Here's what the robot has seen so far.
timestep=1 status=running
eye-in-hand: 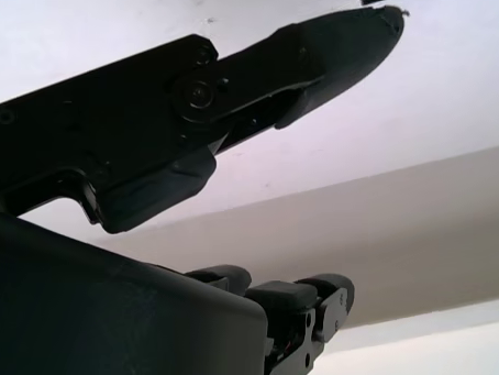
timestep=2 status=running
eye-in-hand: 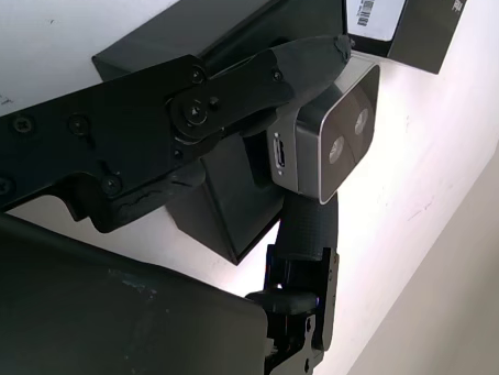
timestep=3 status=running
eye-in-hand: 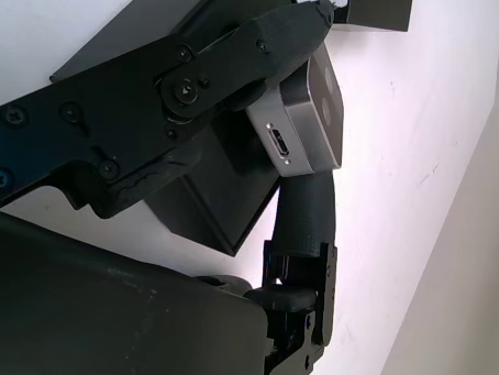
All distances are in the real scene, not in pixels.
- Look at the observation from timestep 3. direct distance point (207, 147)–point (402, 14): 0.218 m
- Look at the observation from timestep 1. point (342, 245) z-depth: 1.012 m
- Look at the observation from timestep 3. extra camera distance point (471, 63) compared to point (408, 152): 0.210 m
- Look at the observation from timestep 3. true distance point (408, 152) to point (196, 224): 0.430 m
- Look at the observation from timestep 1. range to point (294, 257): 1.009 m
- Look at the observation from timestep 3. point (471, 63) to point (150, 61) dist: 0.794 m
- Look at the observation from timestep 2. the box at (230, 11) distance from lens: 0.151 m
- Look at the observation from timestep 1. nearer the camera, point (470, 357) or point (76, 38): point (76, 38)
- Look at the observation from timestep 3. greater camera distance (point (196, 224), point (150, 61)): point (196, 224)
